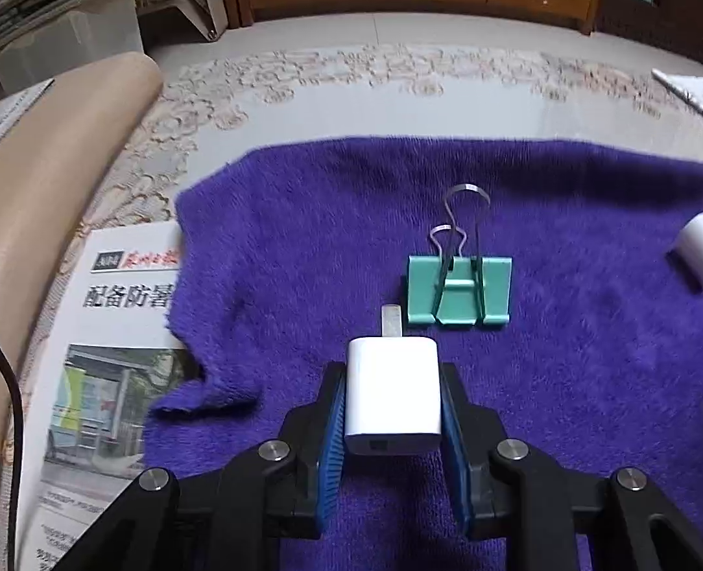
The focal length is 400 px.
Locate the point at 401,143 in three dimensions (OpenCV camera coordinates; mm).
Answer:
(23, -66, 176)

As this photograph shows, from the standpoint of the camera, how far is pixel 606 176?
0.177 meters

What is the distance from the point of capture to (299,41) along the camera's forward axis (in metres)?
1.390

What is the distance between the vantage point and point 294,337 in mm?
156

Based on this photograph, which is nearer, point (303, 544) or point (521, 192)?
point (303, 544)

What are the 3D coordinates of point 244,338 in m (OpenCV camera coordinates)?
(-0.039, 0.019, 0.141)

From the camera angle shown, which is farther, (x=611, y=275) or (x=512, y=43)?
(x=512, y=43)

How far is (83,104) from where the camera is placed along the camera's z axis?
236 millimetres

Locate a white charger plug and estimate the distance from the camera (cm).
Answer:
[394,400], 10.0 cm

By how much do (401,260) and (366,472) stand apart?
90 mm

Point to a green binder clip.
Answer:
(457, 291)

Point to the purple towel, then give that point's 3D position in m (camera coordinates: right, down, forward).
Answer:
(592, 374), at (0.096, 0.037, 0.136)

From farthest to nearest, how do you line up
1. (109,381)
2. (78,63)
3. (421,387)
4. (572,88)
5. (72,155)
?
(78,63) > (572,88) > (72,155) > (109,381) > (421,387)

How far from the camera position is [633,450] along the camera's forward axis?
11.6 cm

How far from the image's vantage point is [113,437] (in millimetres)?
139

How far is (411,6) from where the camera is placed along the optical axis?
151.7 cm

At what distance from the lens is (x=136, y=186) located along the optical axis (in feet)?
0.766

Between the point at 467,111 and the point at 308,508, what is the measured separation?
0.888 ft

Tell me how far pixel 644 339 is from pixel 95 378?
250mm

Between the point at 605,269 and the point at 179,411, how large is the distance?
7.43 inches
